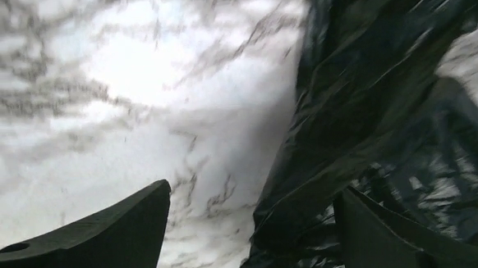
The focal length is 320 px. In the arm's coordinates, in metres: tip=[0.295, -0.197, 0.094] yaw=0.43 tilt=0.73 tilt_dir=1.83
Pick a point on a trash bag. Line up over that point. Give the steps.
Trash bag: at (389, 11)
Where the gripper would land: (238, 157)
Offset right in the picture ≈ 0.092 m
Offset up in the picture ≈ 0.094 m
Picture right, in the arm's axes = (cos(yaw), sin(yaw)) = (cos(0.43), sin(0.43)) = (0.909, 0.417)
Picture up, in the arm's axes = (-sin(yaw), cos(yaw)) = (-0.417, 0.909)
Move = offset right × picture right + offset up × picture up = 0.092 × (0.909, 0.417) + 0.094 × (-0.417, 0.909) = (0.044, 0.124) m
New position = tip + move = (0.295, -0.197) + (0.044, 0.124) = (0.339, -0.073) m
Distance to move = √(0.044² + 0.124²) = 0.132 m
Lined up before the move (within 0.02 m)? 0.132 ≥ 0.02, so no
